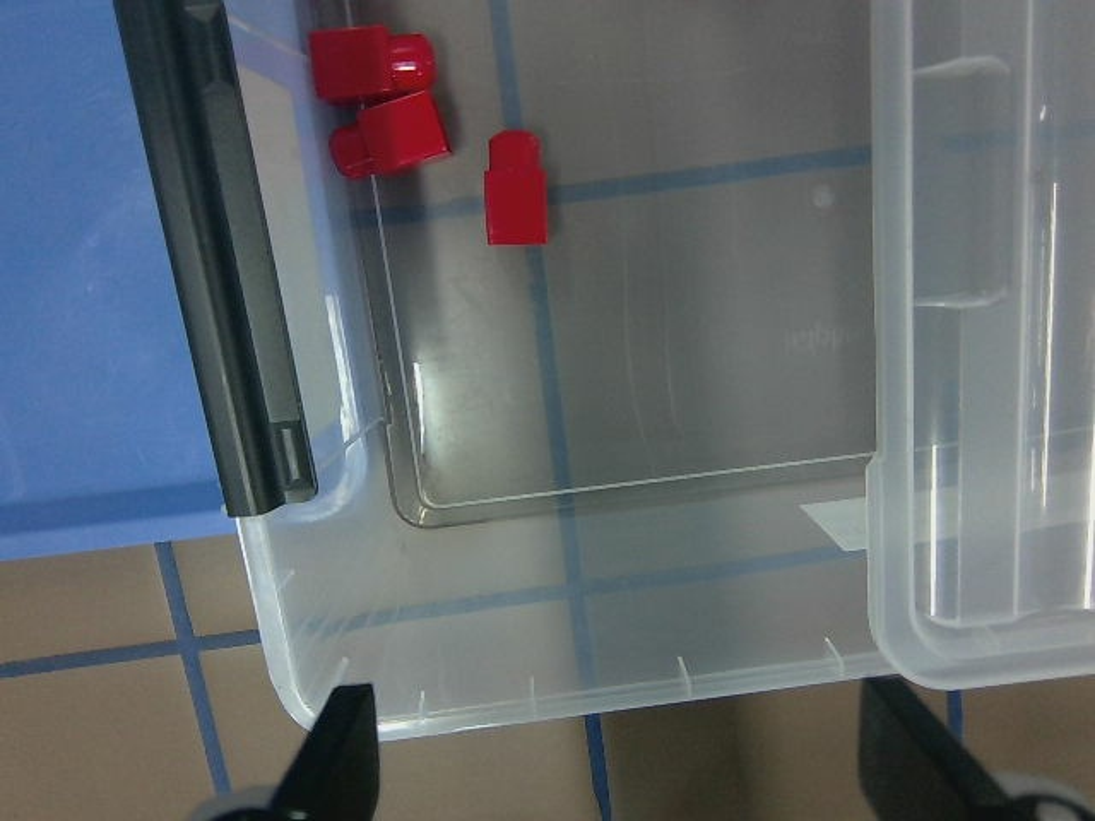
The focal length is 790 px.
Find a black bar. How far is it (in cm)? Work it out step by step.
Location: (214, 257)
Endpoints: (170, 261), (268, 240)
Apparent span = √((268 − 170)² + (261 − 240)²) = 100 px
Real span ≈ 3.2 cm
Distance = focal length × real span ÷ apparent span = 790 × 3.2 ÷ 100 = 25.3 cm
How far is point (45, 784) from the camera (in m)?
0.494
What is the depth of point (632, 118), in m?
0.427
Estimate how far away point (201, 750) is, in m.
0.495
